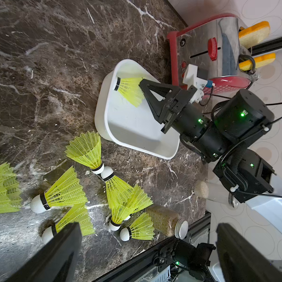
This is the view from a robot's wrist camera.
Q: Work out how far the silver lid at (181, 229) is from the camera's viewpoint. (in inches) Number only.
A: 14.9
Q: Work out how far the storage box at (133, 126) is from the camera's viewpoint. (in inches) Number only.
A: 16.0
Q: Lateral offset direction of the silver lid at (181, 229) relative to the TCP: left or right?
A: right
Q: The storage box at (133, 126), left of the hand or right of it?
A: left
